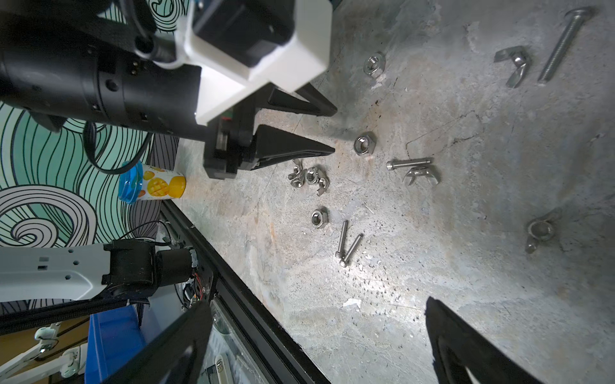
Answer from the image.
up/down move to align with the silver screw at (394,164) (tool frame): up by 0.02 m
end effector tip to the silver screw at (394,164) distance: 0.14 m
